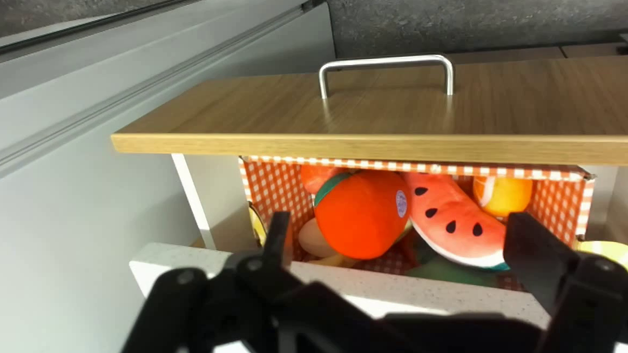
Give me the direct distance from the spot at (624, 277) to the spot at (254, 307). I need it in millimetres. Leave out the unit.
102
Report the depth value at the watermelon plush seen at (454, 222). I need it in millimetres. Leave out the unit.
304
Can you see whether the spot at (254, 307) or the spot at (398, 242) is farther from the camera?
spot at (398, 242)
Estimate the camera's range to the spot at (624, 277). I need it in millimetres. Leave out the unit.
109
